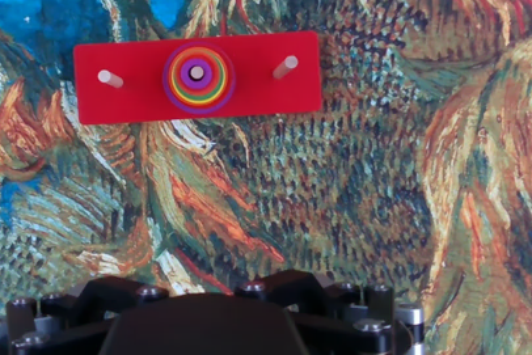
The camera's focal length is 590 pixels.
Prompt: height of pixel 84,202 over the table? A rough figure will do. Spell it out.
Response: Zero centimetres

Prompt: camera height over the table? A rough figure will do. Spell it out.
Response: Forty-four centimetres

